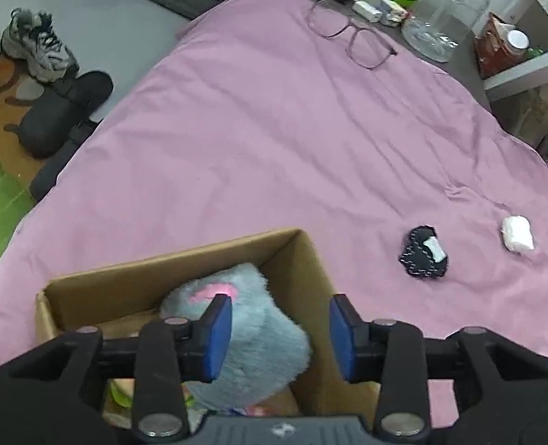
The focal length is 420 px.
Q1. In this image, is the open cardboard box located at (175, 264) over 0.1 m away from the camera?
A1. Yes.

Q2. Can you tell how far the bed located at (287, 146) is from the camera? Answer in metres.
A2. 0.406 m.

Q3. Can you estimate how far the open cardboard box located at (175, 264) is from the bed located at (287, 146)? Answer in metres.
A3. 0.231 m.

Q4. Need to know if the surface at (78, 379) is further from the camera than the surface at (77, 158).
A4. No.

